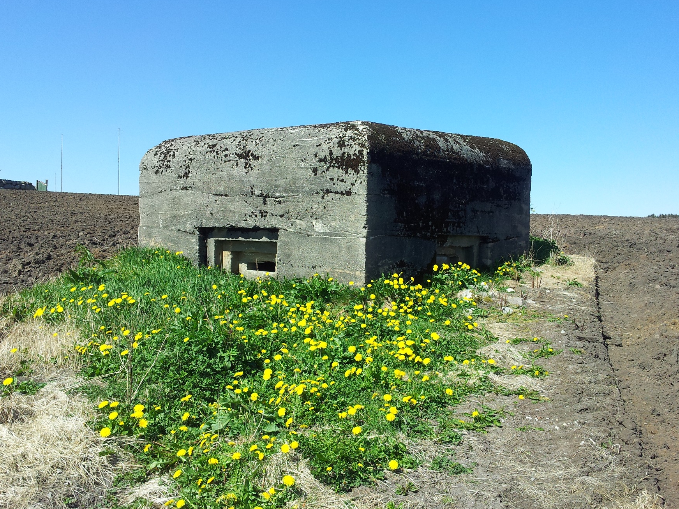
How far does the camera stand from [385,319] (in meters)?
5.06

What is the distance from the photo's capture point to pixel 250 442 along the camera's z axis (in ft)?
10.2

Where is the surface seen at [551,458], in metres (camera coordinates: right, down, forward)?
(1.23, 1.19, 3.06)

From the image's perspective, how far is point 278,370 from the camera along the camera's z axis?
3.94 metres

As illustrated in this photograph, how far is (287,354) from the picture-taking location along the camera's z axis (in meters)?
4.18

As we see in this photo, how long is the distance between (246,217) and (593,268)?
5506mm

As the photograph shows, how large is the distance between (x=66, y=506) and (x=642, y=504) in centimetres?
293

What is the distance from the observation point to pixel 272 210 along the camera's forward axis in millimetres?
6185

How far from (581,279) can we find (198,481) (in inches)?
254

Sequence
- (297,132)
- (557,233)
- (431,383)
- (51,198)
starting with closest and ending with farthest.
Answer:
1. (431,383)
2. (297,132)
3. (557,233)
4. (51,198)

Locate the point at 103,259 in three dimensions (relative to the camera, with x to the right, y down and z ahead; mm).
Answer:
(-3388, 77, 7515)

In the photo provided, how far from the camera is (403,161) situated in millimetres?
5931

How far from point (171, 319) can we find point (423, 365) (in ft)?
7.66

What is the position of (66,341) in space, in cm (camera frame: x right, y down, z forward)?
(-233, 75, 448)

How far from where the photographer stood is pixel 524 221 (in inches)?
309

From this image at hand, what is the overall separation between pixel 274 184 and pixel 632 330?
4.35m

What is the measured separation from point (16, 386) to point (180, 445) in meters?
1.56

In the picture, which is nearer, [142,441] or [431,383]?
[142,441]

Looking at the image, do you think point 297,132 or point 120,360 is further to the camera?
point 297,132

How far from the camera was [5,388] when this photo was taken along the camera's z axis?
3.73 meters

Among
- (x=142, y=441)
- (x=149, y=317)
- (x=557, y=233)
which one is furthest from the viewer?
(x=557, y=233)

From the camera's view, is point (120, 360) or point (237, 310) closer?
point (120, 360)

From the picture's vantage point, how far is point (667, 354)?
4.85 metres
